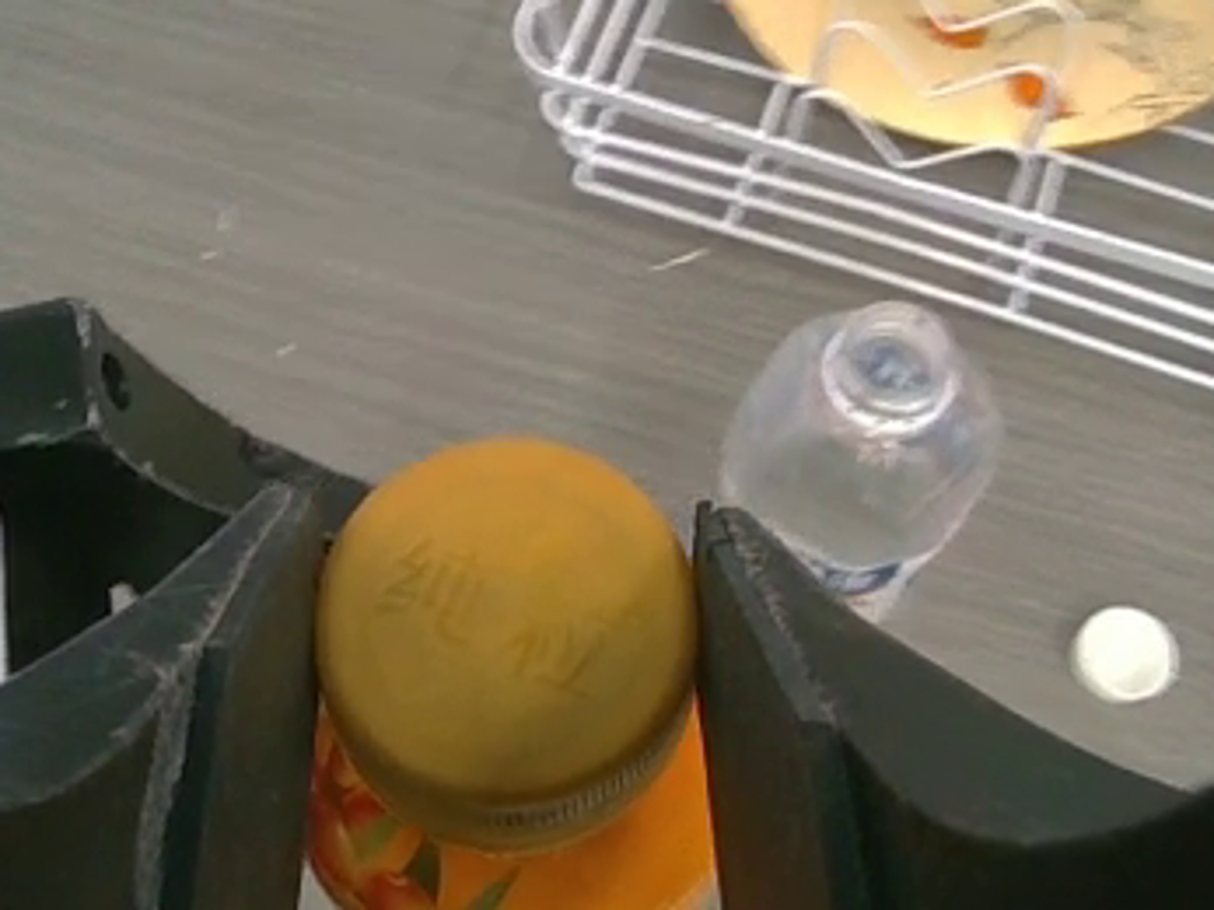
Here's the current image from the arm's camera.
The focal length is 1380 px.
width (the white bottle cap at (1124, 649)):
0.036 m
depth to the white bottle cap at (1124, 649):
0.464 m
